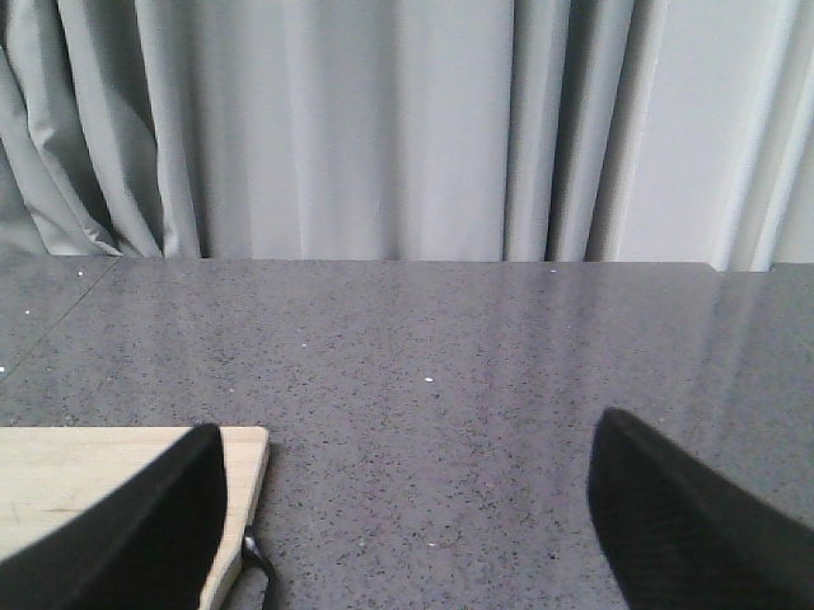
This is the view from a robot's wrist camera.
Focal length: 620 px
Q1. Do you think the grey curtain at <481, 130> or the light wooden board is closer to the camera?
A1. The light wooden board

